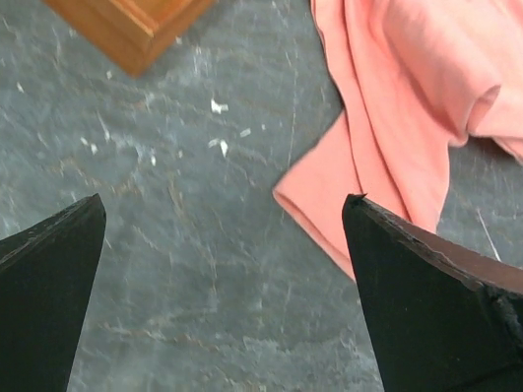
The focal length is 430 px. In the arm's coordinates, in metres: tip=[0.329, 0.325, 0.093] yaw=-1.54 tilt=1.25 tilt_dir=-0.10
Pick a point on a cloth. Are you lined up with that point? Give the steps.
Cloth: at (477, 49)
Going straight down, the gripper lands at: (165, 237)
Offset right in the picture ≈ 0.164 m
Offset up in the picture ≈ 0.110 m
Picture right, in the arm's axes = (cos(yaw), sin(yaw)) = (cos(-1.54), sin(-1.54)) = (0.031, -1.000)
Picture up, in the arm's axes = (-sin(yaw), cos(yaw)) = (1.000, 0.031)
Move = offset right · picture right + offset up · picture up = 0.164 · (0.031, -1.000) + 0.110 · (1.000, 0.031) = (0.115, -0.161) m
New position = tip + move = (0.329, 0.325) + (0.115, -0.161) = (0.444, 0.164) m
Distance to move = √(0.115² + (-0.161)²) = 0.198 m
Lined up (within 0.02 m)? 0.198 ≥ 0.02, so no
